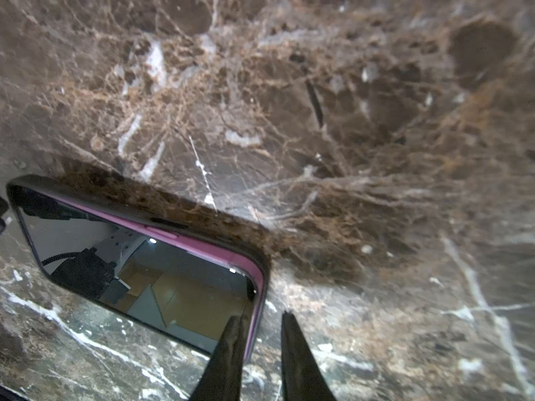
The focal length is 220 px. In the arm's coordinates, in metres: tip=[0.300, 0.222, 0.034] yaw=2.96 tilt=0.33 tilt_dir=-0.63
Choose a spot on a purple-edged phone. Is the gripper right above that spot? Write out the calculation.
Purple-edged phone: at (178, 279)
Going straight down, the gripper lands at: (270, 295)
Gap right in the picture ≈ -0.046 m
Gap up in the picture ≈ 0.006 m
Picture right, in the arm's axes = (cos(yaw), sin(yaw)) = (cos(2.96), sin(2.96)) = (-0.984, 0.181)
Picture up, in the arm's axes = (-sin(yaw), cos(yaw)) = (-0.181, -0.984)
Move = gap right × picture right + gap up × picture up = -0.046 × (-0.984, 0.181) + 0.006 × (-0.181, -0.984) = (0.044, -0.014) m
Target = tip + move = (0.300, 0.222) + (0.044, -0.014) = (0.344, 0.208) m
Length of the move = √(0.044² + (-0.014)²) = 0.046 m
Lined up (within 0.02 m)? 0.046 ≥ 0.02, so no
